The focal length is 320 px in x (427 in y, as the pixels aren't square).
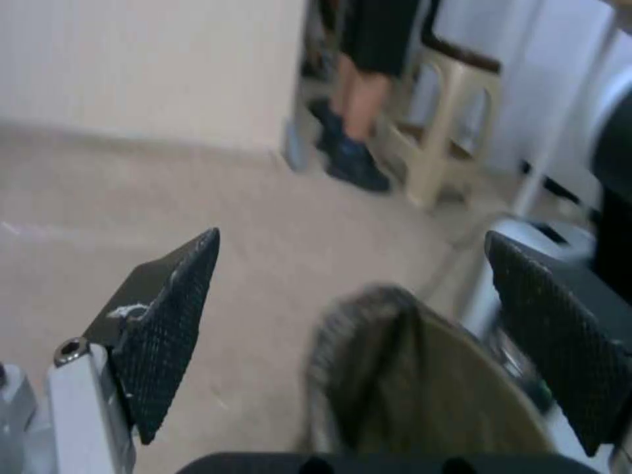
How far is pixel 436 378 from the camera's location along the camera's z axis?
41.1 cm

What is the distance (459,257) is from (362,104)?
0.520m

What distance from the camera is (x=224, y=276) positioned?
2.415 feet

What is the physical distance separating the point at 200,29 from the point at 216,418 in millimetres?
877

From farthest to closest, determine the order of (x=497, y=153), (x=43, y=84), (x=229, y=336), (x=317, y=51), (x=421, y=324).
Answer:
(x=317, y=51)
(x=497, y=153)
(x=43, y=84)
(x=229, y=336)
(x=421, y=324)

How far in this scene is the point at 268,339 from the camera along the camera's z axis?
2.136 ft

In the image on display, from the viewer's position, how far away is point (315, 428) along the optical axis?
0.267 m

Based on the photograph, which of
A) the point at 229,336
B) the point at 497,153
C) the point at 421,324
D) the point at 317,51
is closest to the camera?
the point at 421,324

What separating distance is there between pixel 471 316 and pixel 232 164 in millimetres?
807

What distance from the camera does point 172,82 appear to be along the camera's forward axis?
1.030 metres

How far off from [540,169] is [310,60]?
1.626 metres

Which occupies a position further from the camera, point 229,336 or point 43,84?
point 43,84

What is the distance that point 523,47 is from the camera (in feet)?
4.984

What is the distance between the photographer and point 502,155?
1.832 meters

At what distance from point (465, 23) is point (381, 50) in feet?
2.673

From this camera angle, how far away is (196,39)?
39.57 inches

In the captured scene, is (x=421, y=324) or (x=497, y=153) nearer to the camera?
(x=421, y=324)

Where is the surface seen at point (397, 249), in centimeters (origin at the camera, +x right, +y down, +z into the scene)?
(26.0, 2.1, 101.9)

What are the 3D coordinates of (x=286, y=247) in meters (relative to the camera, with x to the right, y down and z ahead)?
(-0.076, 0.014, 0.874)

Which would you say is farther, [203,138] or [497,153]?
[497,153]

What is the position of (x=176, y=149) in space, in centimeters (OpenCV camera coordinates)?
(-46.2, -22.8, 106.9)

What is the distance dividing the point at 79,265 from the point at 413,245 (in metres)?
0.899

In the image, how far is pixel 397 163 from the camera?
144.3 cm
